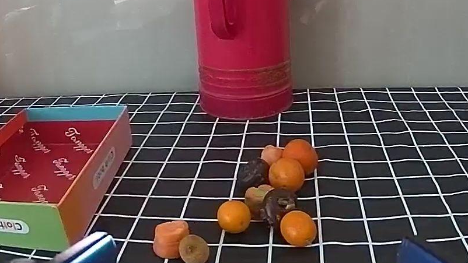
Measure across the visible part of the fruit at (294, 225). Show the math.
Physical size ~ 3.3 cm
Edges: (284, 215), (311, 242)
Size in the image = sqrt((311 - 284)**2 + (242 - 215)**2) = 38 px
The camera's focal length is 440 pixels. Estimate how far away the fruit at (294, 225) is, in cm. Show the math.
Depth = focal length * physical size / size in the image = 440 * 3.3 / 38 = 38.2 cm
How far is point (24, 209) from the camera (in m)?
0.347
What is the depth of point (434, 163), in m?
0.495
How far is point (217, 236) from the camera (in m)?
0.398
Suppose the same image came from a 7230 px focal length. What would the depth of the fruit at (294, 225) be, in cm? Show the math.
Depth = focal length * physical size / size in the image = 7230 * 3.3 / 38 = 627.9 cm
